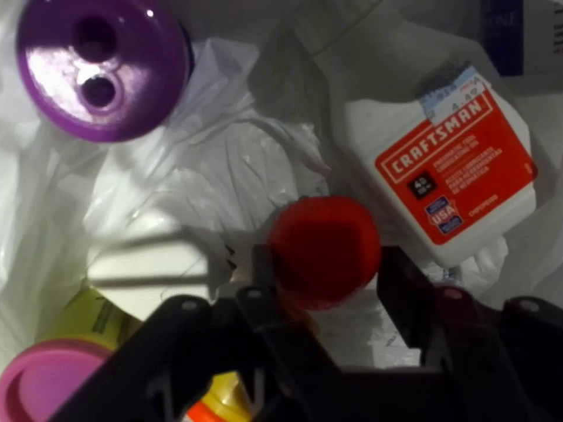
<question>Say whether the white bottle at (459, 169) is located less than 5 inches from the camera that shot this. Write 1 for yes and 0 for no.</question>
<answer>0</answer>
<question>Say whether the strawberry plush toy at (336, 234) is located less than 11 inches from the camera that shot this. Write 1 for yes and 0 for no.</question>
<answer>1</answer>
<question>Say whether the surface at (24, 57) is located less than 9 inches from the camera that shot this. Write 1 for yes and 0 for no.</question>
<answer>1</answer>
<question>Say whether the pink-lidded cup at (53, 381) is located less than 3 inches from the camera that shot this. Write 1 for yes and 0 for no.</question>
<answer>0</answer>
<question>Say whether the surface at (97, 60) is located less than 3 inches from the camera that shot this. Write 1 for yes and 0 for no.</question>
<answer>0</answer>
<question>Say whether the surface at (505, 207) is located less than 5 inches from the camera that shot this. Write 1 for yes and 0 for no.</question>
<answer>0</answer>
